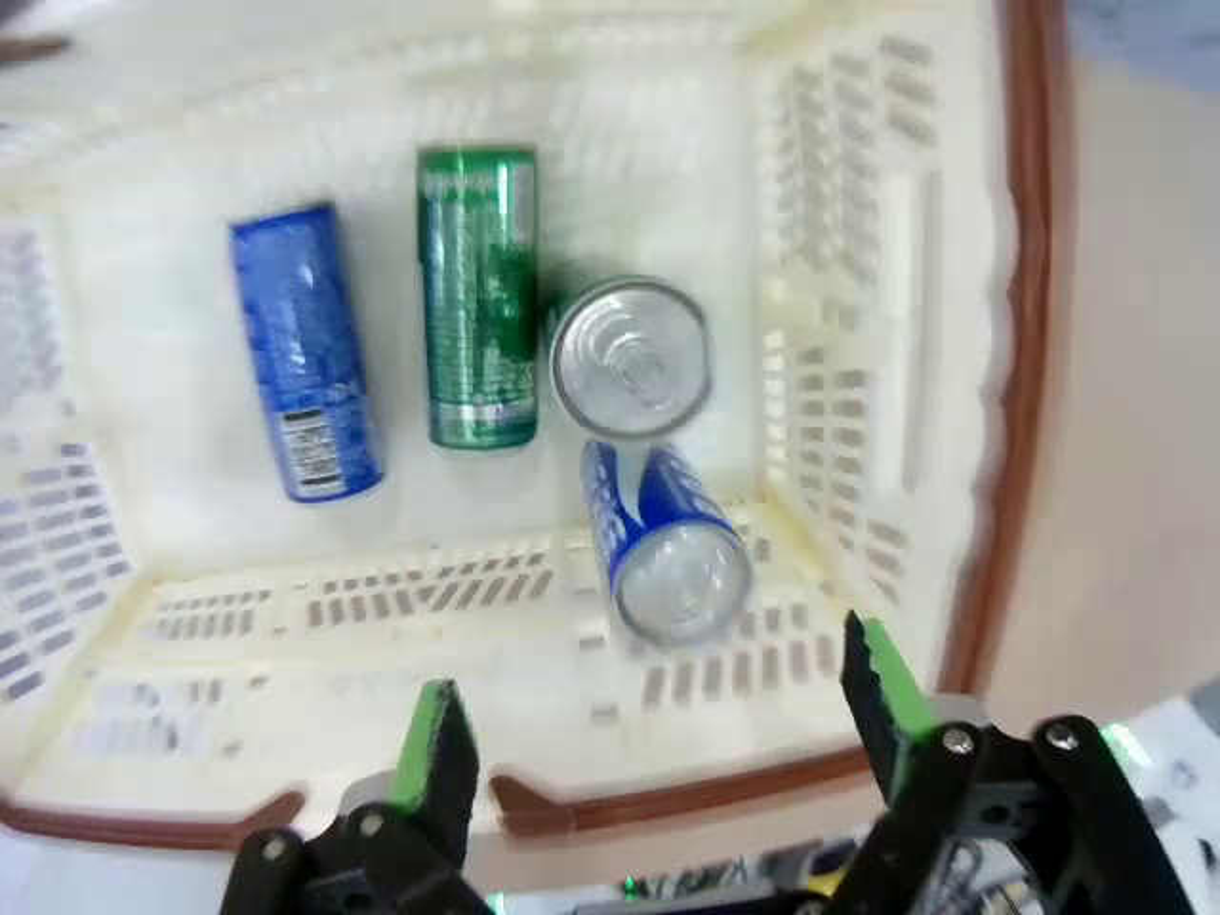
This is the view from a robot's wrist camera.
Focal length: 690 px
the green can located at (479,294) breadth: 5 cm.
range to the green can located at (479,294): 27 cm.
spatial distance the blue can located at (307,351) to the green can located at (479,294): 8 cm.
